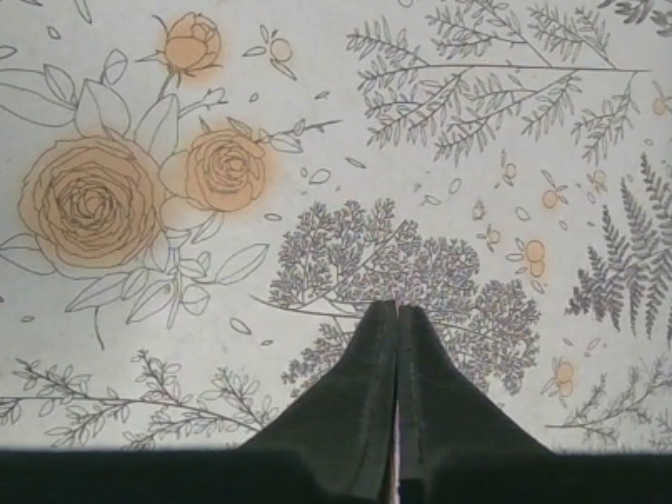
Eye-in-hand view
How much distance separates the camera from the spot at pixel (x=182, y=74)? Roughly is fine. ~223mm
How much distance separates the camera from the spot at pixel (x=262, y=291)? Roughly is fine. ~242mm
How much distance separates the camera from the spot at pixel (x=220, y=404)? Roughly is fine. ~238mm
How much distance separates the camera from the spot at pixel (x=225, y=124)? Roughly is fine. ~231mm
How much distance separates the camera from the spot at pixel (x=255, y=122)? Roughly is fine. ~236mm
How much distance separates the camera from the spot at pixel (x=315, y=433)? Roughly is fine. ~83mm
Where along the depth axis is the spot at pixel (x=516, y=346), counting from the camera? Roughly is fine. ~302mm
